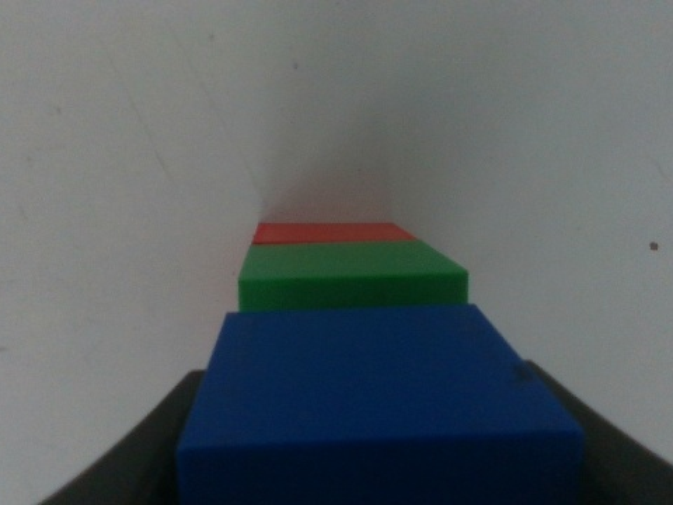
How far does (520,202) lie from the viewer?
0.784ft

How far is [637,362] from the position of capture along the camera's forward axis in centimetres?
25.3

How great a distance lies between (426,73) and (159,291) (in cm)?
12.5

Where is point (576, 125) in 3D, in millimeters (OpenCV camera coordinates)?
(89, -47, 236)

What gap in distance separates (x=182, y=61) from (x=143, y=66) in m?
0.01

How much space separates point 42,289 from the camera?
0.753ft

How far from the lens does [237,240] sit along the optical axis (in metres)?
0.23

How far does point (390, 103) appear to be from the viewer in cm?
22.9

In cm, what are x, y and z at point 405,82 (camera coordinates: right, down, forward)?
(2.5, -6.1, 22.9)

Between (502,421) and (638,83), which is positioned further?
(638,83)

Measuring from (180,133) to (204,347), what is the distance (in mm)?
79

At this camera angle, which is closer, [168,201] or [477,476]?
[477,476]

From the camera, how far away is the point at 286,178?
230mm

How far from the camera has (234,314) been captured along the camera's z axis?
0.14 metres

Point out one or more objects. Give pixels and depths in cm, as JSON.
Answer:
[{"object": "green cube", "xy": [354, 274], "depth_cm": 15.9}, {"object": "blue cube", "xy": [376, 407], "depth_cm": 10.0}, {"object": "red cube", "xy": [330, 233], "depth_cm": 21.6}]

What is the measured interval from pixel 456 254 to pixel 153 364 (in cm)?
12.1

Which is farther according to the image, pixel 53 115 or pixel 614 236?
pixel 614 236

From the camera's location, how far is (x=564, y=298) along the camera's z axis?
24.6 cm
